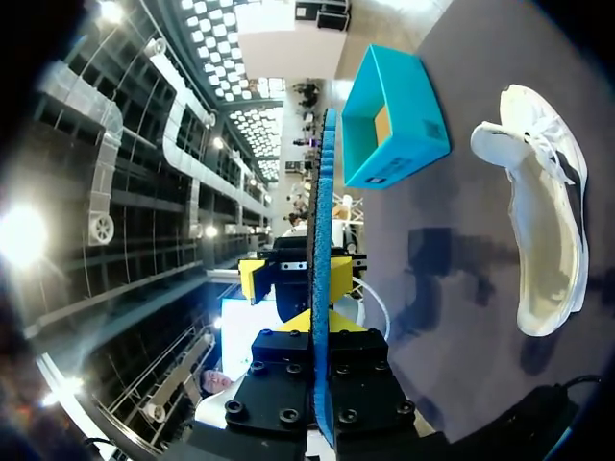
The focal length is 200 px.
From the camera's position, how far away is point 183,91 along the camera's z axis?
367.8 cm

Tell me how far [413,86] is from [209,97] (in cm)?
780.1

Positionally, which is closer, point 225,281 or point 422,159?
point 422,159

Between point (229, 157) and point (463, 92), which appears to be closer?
point (463, 92)

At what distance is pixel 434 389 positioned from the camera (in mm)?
315

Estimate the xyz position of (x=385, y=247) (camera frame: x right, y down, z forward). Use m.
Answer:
(0.222, 0.039, 0.671)

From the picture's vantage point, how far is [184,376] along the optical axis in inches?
153.18

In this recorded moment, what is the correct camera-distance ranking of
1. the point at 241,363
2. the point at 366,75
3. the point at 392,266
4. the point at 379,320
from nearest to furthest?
the point at 366,75 → the point at 392,266 → the point at 379,320 → the point at 241,363

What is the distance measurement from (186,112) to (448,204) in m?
7.054

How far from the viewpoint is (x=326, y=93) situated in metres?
5.041

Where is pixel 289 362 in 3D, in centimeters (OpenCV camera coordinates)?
(-1.3, 5.2, 7.0)

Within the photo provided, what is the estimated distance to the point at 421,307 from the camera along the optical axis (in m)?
0.443

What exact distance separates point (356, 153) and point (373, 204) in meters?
0.216

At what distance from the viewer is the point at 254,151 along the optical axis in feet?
23.202

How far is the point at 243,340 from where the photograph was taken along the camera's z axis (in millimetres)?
1609

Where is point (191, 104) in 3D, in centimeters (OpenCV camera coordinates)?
(-400.1, -408.0, 429.8)

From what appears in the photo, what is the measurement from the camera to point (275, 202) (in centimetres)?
710.6

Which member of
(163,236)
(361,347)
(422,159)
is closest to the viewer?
(361,347)

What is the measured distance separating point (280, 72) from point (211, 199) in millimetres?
4915

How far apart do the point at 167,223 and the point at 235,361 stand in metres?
5.008

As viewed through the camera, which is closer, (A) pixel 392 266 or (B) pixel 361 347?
(B) pixel 361 347

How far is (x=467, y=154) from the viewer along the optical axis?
10.89 inches

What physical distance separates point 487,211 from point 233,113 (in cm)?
826.9
